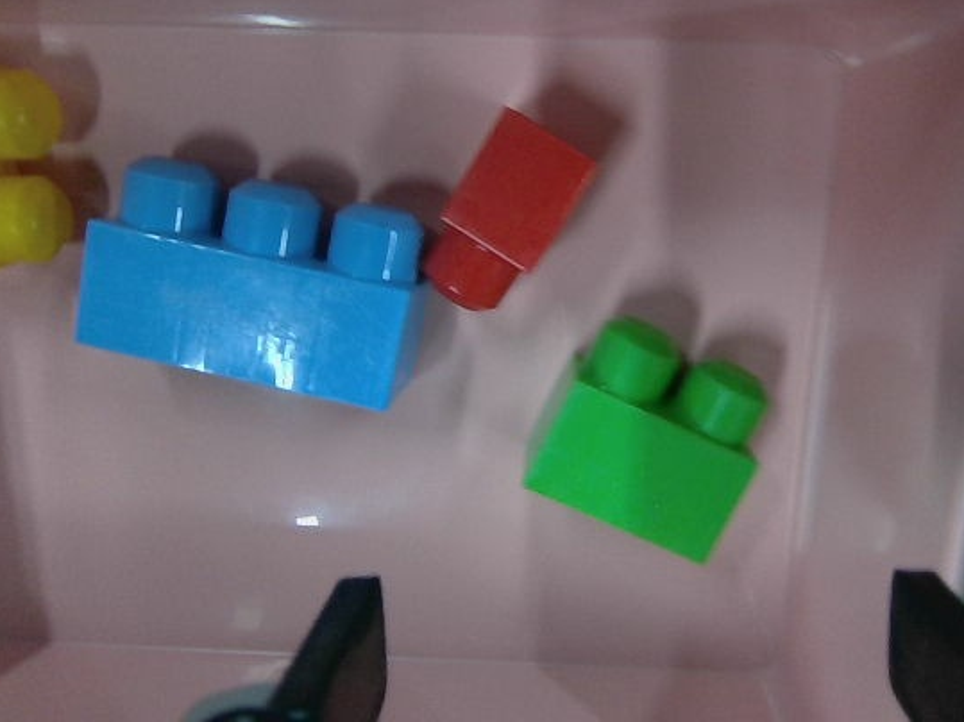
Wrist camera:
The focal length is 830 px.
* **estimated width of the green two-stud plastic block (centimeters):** 6
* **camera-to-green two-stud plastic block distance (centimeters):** 25
